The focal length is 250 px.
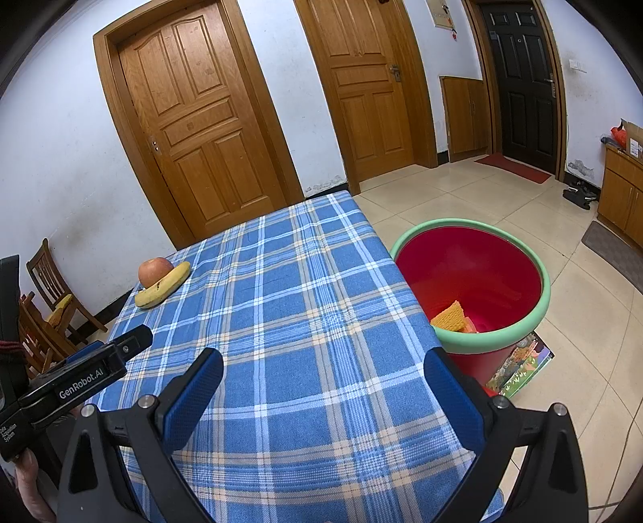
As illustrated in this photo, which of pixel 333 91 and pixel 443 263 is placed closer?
pixel 443 263

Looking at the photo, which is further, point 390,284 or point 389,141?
point 389,141

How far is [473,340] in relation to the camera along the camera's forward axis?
0.218 metres

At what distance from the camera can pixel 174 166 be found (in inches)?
55.94

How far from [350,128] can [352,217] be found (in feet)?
5.726

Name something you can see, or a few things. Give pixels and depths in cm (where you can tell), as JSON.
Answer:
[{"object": "banana", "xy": [163, 286], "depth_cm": 37.7}, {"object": "low cabinet", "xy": [621, 195]}, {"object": "colourful book", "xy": [521, 364], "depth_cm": 37.8}]

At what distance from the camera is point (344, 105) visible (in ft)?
5.248

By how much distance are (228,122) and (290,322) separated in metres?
1.723

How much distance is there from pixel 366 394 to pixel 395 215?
1.465m

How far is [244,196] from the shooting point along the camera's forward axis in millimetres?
1754

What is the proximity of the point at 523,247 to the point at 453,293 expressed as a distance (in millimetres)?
198

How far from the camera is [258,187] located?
1.749 metres

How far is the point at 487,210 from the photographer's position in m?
1.292

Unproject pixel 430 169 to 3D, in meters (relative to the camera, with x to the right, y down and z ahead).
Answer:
(0.999, -1.013, 1.965)

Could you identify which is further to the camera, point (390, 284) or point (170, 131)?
point (170, 131)

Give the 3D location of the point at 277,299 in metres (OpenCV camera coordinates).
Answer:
(-0.058, 0.025, 0.314)

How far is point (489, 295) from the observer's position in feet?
1.328

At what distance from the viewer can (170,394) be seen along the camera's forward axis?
0.231ft
